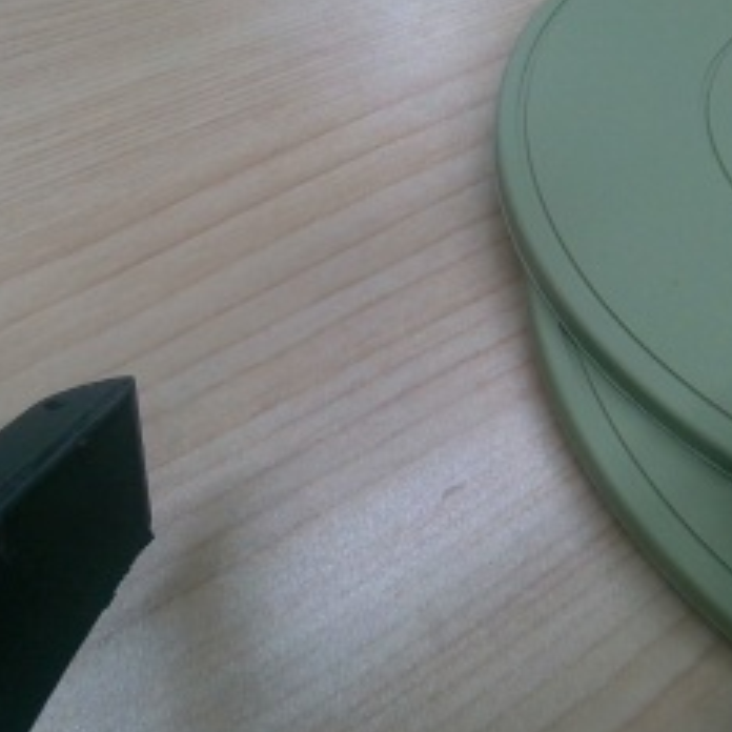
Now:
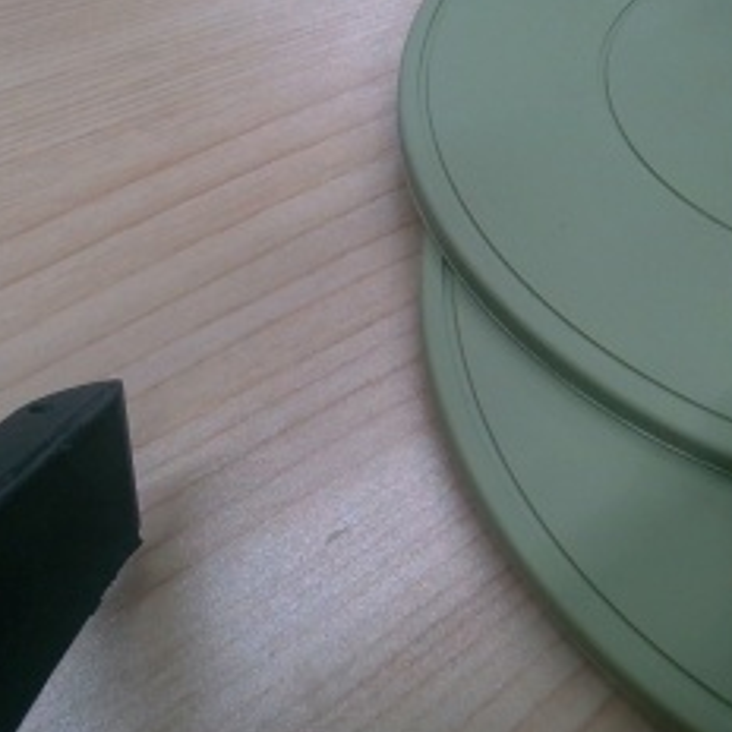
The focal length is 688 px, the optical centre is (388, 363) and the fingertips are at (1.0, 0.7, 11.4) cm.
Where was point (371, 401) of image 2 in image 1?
[480, 370]
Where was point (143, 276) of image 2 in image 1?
[264, 253]
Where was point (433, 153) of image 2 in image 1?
[525, 162]
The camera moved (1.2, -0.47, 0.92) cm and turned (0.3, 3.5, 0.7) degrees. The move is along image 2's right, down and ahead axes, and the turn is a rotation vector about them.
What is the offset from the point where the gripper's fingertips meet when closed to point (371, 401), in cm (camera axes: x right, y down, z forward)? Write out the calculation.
Match in image 1: (480, 370)
Lens distortion: small
Without the rotation = (480, 370) rotated by (-0.3, -3.5, -0.7) degrees = (438, 373)
Parallax in x = 438 - 371 = 67 px
Pixels from centre = 438 - 388 = 50 px
Depth = (focal length * move right - pixels from centre * move ahead) / parallax = (688 * 1.2 - 50 * 0.92) / 67 = (825.6 - 46) / 67 = 779.6 / 67 = 11.6 cm
Right of the camera = (x - centre x) * depth / focal length = (371 - 388) * 11.6 / 688 = -0.3 cm
Down from the camera = (y - centre y) * depth / focal length = (401 - 363) * 11.6 / 688 = 0.6 cm
Offset = (right, down, depth) - fingertips = (-0.3, 0.6, 11.6) - (1.0, 0.7, 11.4) = (-1.3, -0.1, 0.2) cm
Would closing now pinch that exact spot? yes
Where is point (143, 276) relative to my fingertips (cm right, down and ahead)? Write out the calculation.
Match in image 1: (264, 253)
Lens distortion: small
Without the rotation = (264, 253) rotated by (-0.3, -3.5, -0.7) degrees = (219, 257)
Parallax in x = 219 - 143 = 76 px
Pixels from centre = 219 - 388 = -169 px
Depth = (focal length * move right - pixels from centre * move ahead) / parallax = (688 * 1.2 - (-169) * 0.92) / 76 = (825.6 - (-155.48)) / 76 = 981.08 / 76 = 12.9 cm
Right of the camera = (x - centre x) * depth / focal length = (143 - 388) * 12.9 / 688 = -4.6 cm
Down from the camera = (y - centre y) * depth / focal length = (276 - 363) * 12.9 / 688 = -1.6 cm
Offset = (right, down, depth) - fingertips = (-4.6, -1.6, 12.9) - (1.0, 0.7, 11.4) = (-5.6, -2.3, 1.5) cm
Would closing now pinch that exact spot? no
